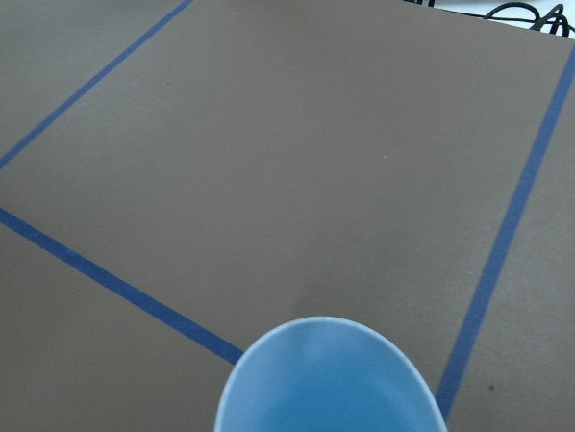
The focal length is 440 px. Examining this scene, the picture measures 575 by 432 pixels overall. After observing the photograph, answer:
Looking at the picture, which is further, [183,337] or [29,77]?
[29,77]

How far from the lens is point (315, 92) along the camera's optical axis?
0.402 metres

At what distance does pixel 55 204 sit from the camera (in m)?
0.357

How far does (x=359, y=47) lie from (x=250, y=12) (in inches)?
5.34

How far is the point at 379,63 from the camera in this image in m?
0.417

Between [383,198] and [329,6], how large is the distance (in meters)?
0.262

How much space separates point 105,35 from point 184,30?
0.294 ft

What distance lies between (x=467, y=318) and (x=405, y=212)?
0.282 ft

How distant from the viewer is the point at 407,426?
0.443 feet

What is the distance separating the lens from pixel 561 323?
266 millimetres

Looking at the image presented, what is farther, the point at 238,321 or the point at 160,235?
the point at 160,235

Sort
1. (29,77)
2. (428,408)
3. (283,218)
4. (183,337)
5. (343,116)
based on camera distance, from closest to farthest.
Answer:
(428,408) < (183,337) < (283,218) < (343,116) < (29,77)

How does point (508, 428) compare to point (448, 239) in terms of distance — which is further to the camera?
point (448, 239)

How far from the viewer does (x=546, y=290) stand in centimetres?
27.9

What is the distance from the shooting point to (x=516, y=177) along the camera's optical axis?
1.079ft

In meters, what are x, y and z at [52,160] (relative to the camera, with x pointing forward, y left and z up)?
(0.386, 0.205, 0.049)

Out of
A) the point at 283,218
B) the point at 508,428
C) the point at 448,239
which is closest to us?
the point at 508,428

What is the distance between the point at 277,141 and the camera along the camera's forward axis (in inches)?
14.65

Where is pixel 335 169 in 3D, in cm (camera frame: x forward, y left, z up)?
(34.9, -3.7, 3.6)

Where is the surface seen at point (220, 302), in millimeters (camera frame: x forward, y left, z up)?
(295, 44, -58)

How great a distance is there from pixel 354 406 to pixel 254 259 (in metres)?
0.167

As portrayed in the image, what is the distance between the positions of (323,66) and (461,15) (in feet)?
0.510

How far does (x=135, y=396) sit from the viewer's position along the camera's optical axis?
26.6cm
